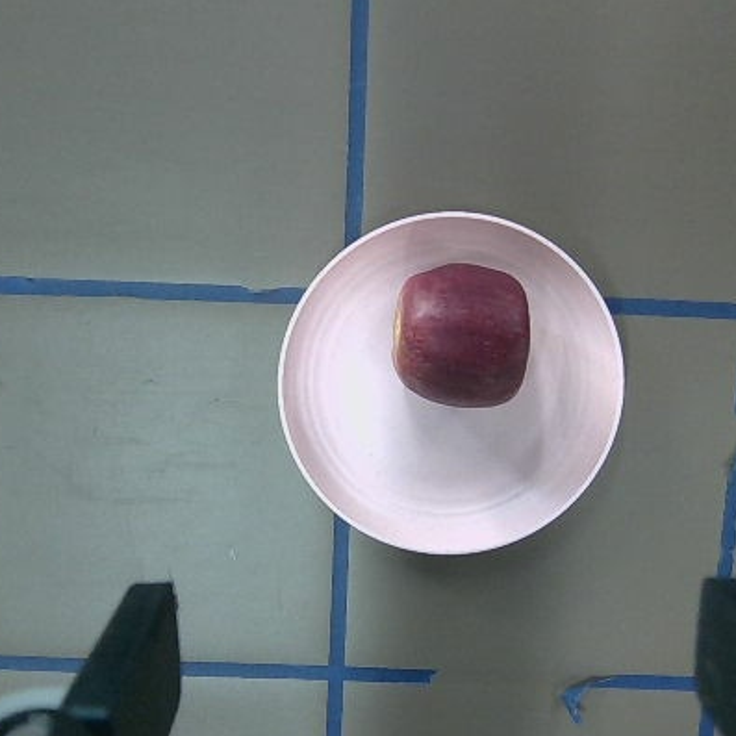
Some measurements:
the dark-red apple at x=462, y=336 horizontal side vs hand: Right
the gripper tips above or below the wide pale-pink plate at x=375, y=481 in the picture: Below
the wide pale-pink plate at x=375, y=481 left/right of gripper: Left
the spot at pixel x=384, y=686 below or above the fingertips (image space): Below
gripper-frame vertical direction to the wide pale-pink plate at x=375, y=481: Down
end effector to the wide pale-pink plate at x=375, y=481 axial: 35.0 cm
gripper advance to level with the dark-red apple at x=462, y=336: 28.1 cm
